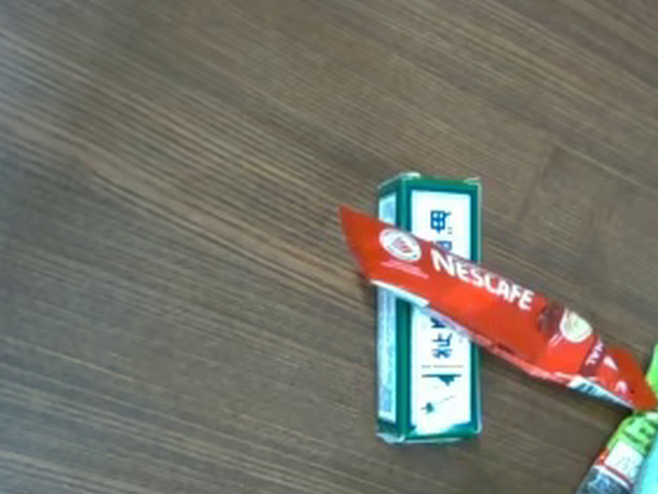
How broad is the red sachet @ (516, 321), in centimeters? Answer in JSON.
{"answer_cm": 2.7}
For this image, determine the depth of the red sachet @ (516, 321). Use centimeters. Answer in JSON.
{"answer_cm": 28.4}
